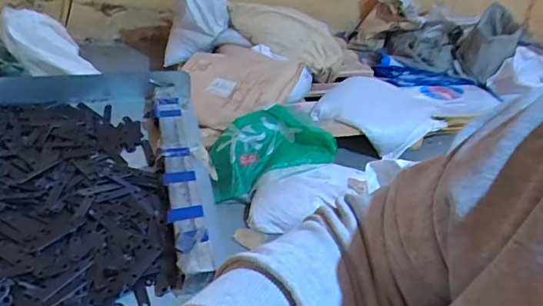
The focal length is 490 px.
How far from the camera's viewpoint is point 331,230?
34.2 cm

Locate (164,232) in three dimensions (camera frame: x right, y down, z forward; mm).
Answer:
(-96, 72, 441)

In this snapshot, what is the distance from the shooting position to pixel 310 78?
89.01 inches

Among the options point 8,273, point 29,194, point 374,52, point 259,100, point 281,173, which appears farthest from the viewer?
point 374,52

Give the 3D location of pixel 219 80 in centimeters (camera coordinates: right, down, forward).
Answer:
(-22.2, -31.1, 210.2)

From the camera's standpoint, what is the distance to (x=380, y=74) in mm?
2619

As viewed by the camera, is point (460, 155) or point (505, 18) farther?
point (505, 18)

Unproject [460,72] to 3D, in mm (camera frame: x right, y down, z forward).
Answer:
(1021, -435, 2653)

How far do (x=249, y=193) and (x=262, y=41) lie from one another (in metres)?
0.89

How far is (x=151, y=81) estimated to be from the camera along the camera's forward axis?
664 mm

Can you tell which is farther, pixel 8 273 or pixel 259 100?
pixel 259 100

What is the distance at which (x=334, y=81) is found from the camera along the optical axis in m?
2.38

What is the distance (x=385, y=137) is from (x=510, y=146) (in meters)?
1.89

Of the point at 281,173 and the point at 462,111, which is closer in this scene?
the point at 281,173

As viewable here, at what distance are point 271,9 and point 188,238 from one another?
214.3cm

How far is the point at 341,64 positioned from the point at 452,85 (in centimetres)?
64.6

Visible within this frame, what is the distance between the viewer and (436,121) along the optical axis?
2218mm

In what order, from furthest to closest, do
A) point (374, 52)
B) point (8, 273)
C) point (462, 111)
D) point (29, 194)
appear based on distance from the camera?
point (374, 52) > point (462, 111) > point (29, 194) > point (8, 273)

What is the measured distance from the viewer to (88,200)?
0.47 metres

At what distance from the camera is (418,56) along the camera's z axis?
109.49 inches

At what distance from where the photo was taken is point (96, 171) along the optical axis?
0.52 m

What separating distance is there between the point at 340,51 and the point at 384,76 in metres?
0.31
